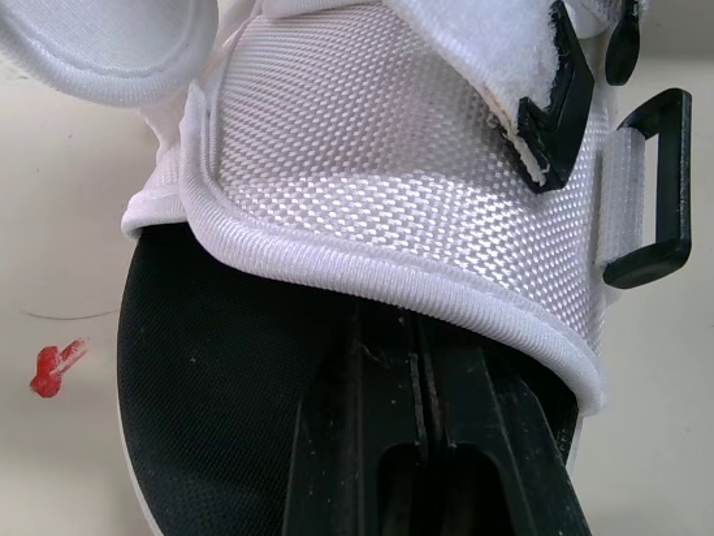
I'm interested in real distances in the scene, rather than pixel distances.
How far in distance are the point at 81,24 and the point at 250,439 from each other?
2.77 inches

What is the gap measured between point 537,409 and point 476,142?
0.038 meters

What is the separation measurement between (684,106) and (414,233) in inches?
2.62

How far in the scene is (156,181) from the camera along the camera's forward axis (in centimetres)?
10.0

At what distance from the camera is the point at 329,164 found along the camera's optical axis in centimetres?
7.3

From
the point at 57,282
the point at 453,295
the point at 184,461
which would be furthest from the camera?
the point at 57,282

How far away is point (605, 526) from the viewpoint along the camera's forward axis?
9.3 centimetres

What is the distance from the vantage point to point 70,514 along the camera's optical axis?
0.301 ft

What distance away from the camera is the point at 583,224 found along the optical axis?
8.8 centimetres

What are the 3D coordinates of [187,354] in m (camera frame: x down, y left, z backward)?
(0.017, 0.032, -0.098)

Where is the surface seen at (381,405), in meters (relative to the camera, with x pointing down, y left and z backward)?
(0.016, -0.003, -0.061)

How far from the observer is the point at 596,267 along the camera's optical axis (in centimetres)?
9.0

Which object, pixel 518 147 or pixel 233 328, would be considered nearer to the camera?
pixel 518 147

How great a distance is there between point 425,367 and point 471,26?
0.157 ft

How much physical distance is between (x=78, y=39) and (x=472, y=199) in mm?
60

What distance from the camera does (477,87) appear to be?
73mm

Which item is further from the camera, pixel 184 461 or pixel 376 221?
pixel 184 461

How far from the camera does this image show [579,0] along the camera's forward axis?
0.086m

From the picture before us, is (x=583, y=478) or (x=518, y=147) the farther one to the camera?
(x=583, y=478)

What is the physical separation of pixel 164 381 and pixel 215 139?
0.151 feet

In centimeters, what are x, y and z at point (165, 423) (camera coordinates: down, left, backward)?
(2.8, 3.5, -9.3)

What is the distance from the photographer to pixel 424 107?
7.5cm

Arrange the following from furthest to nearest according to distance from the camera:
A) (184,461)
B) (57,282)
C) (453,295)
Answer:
(57,282)
(184,461)
(453,295)
